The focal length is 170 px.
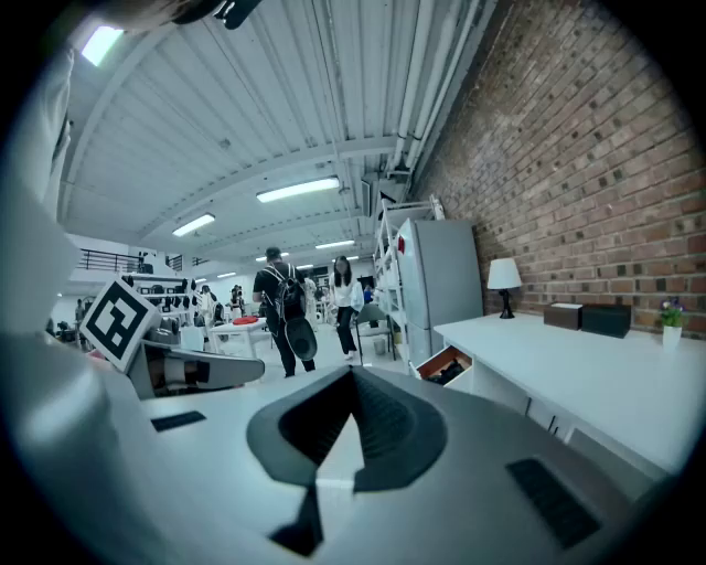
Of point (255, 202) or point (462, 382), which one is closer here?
point (462, 382)

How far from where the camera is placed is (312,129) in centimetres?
155.7

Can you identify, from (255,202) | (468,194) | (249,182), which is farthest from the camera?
(255,202)

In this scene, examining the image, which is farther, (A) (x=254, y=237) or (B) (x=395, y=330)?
(A) (x=254, y=237)

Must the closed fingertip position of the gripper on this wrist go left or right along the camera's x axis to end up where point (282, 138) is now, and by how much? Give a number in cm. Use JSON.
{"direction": "left", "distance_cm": 87.4}

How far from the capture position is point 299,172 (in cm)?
221.9

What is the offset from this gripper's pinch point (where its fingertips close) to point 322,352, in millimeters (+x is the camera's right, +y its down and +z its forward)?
(-553, 1183, 2670)

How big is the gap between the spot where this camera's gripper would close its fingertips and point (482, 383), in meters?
0.919

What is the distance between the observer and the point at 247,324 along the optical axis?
5.477 feet

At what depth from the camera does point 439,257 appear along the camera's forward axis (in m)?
1.168

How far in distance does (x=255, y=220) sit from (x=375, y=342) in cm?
357.5

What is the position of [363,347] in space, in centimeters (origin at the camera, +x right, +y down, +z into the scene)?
(16.0, 115.0, 284.5)

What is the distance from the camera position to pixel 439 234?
3.855 ft

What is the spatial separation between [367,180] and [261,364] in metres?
2.821

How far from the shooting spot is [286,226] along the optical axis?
3757 millimetres

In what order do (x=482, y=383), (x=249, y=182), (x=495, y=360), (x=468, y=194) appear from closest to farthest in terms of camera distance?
(x=495, y=360) → (x=482, y=383) → (x=468, y=194) → (x=249, y=182)

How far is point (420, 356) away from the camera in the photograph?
1.293 meters

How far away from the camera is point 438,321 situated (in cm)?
114.9

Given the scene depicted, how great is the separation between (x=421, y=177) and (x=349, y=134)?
1165 millimetres

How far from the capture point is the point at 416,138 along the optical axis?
54.45 inches

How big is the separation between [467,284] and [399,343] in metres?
1.418

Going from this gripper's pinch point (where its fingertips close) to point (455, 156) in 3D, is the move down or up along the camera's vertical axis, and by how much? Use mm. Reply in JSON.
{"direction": "up", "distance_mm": 1258}

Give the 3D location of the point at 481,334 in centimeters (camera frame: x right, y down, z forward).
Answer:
(64.1, 26.5, 70.1)

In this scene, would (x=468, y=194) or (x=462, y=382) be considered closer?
(x=462, y=382)

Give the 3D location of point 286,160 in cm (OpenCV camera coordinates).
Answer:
(-90.5, -162.0, 182.9)

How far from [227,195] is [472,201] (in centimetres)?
335.2

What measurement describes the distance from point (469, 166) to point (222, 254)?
5.545 meters
